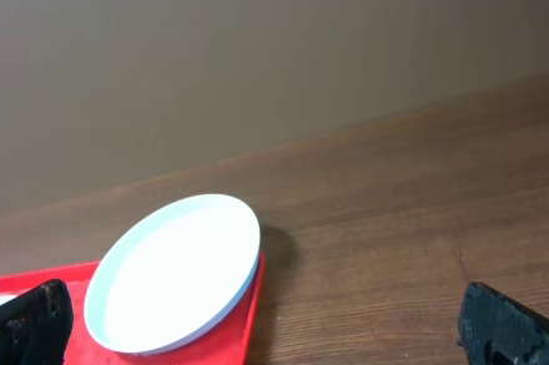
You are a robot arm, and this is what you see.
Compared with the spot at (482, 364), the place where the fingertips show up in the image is higher.
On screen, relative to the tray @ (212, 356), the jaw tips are higher.
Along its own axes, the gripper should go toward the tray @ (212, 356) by 1.7 inches to the left and 8.0 inches down.
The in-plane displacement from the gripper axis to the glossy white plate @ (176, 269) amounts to 3.7 inches to the left and 8.4 inches down.
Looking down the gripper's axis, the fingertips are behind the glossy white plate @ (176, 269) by 10.1 inches.
